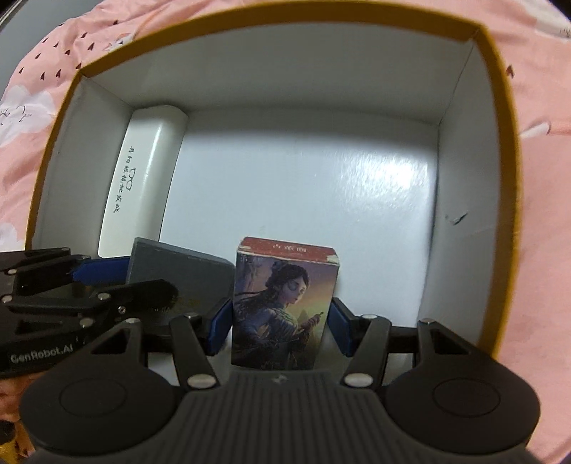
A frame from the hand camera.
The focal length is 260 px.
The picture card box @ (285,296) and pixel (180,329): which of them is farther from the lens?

The picture card box @ (285,296).

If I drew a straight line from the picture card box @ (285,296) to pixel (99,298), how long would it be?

9.7 centimeters.

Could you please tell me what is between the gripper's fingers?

A small box with a picture

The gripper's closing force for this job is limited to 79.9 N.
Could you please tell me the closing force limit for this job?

The closing force limit is 79.9 N.

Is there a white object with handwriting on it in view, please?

Yes, there is

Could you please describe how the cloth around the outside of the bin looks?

The cloth is pink with pale shapes and small dark spots printed on it.

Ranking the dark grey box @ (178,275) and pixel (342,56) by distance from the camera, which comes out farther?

The dark grey box @ (178,275).

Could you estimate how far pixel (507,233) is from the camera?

7.8 centimeters.

